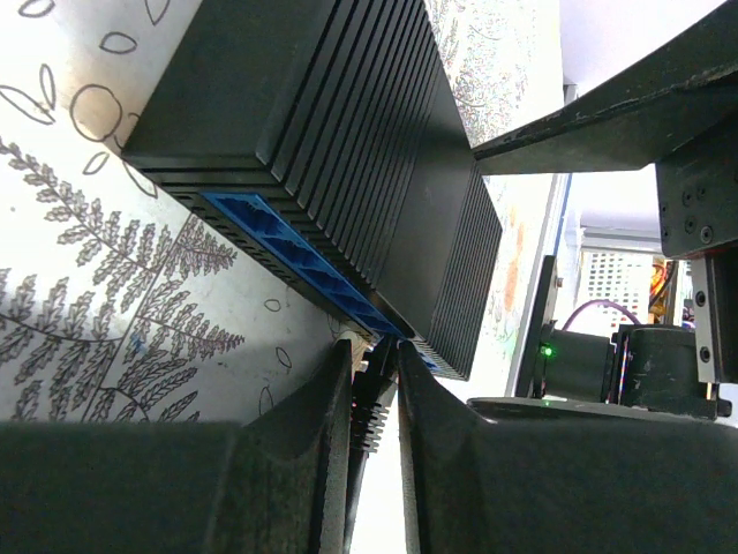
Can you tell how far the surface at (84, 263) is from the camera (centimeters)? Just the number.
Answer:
7.9
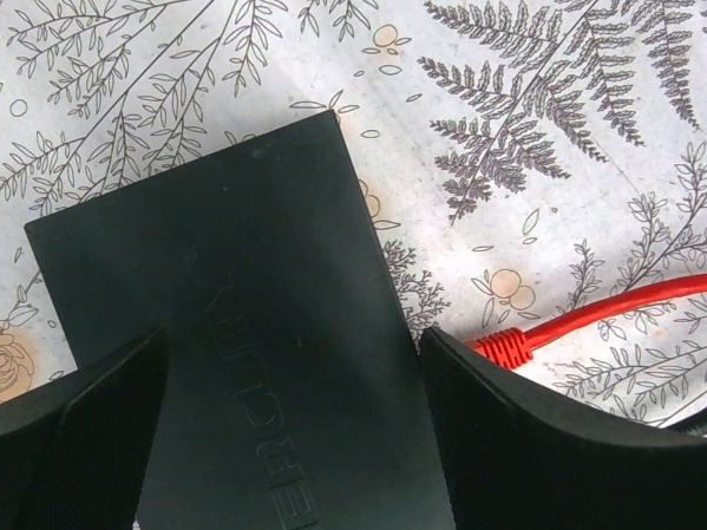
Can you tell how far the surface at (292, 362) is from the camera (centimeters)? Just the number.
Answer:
15.0
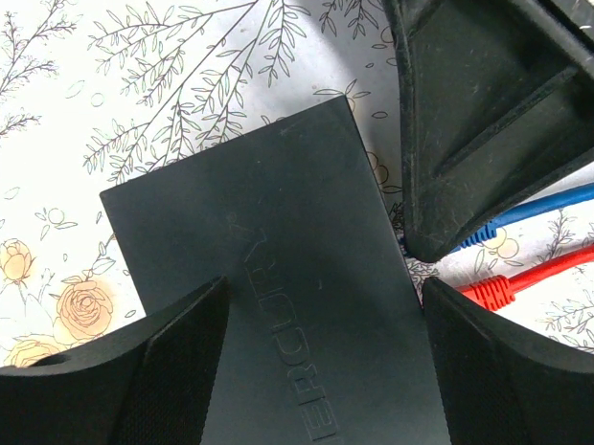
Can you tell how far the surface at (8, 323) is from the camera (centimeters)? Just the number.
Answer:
20.2
